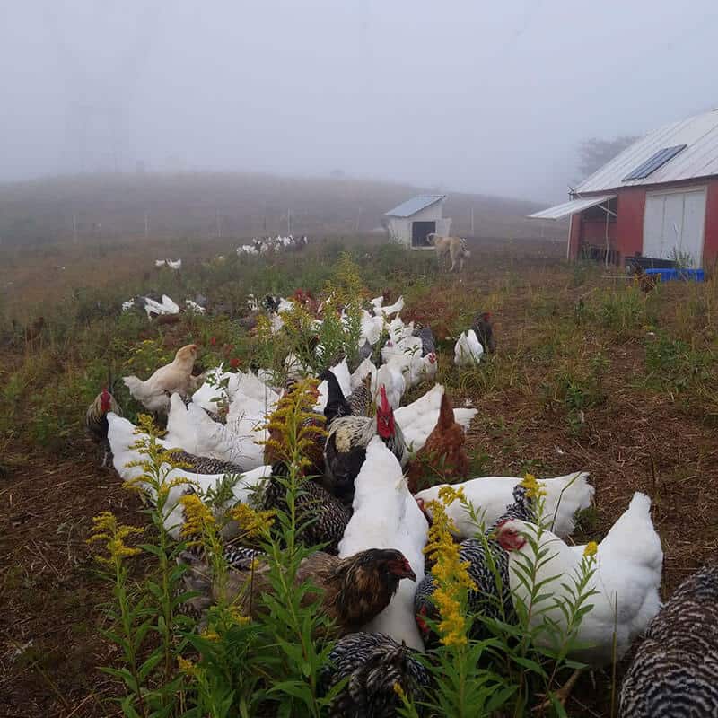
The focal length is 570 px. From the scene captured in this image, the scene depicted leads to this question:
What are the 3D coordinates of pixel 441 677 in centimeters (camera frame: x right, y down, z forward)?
(27, 106, 190)

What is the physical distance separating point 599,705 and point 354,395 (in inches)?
113

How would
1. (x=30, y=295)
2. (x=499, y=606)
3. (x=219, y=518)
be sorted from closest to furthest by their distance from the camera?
(x=499, y=606)
(x=219, y=518)
(x=30, y=295)

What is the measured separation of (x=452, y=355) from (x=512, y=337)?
4.11ft

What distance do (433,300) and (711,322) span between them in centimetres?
425

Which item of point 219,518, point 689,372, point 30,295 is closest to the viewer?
point 219,518

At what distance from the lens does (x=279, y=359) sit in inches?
201

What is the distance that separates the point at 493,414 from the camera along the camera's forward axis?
500 cm

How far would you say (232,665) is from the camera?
5.50ft

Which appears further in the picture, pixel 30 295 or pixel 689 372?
pixel 30 295

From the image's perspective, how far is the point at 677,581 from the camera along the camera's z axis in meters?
2.75

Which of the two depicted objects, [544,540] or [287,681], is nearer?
[287,681]

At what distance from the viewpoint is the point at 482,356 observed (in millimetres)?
6238

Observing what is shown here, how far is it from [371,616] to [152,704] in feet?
2.81

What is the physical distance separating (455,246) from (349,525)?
15.2 meters

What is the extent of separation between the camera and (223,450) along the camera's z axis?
3.96 metres

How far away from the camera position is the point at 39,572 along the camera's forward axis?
314 centimetres

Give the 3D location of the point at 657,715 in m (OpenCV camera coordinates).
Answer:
(0.88, 1.05, 1.67)

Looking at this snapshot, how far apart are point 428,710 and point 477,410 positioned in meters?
3.29

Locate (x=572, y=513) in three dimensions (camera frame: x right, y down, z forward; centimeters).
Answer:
(114, 83, 305)

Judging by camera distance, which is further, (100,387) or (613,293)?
(613,293)

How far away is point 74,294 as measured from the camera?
11.9 meters

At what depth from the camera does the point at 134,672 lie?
5.43 feet
